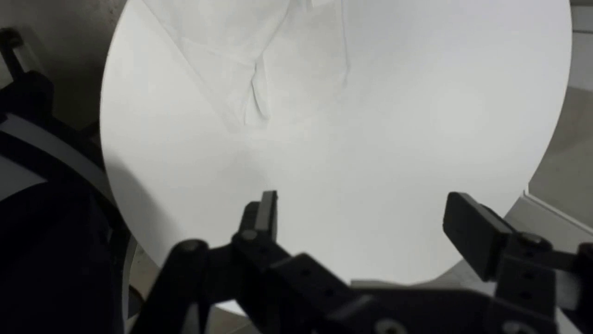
1. How far does the spot at (409, 28) lie from the point of view of this shot? Reply in plain English.
It's about 561 millimeters away.
2. Of the spot at (543, 220) and the spot at (148, 236), which sits deeper in the scene? Reply in plain English.
The farther one is the spot at (543, 220).
3. Kindly provide the distance between the spot at (148, 236) and the spot at (543, 220). Reply in plain English.
1370 millimeters or so.
4. Find which of the spot at (580, 55) and the spot at (531, 186) lies farther from the camera. Reply in plain English.
Probably the spot at (531, 186).
5. farther from camera: the spot at (191, 310) than the spot at (476, 93)?
Nope
